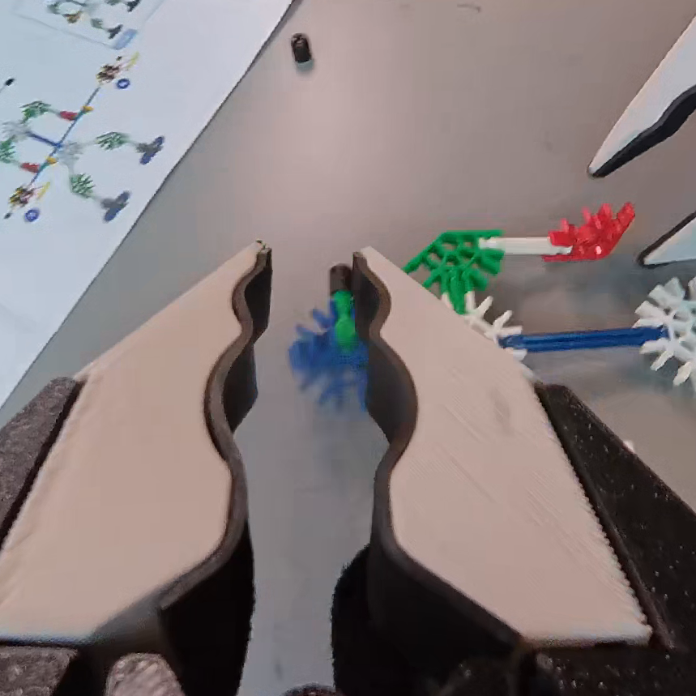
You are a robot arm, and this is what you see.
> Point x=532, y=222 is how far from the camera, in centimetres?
~24.6 centimetres
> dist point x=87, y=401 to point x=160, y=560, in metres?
~0.031 metres
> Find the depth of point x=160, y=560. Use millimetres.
~71 millimetres
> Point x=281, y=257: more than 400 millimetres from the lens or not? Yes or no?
no
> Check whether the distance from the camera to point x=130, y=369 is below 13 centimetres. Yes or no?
yes
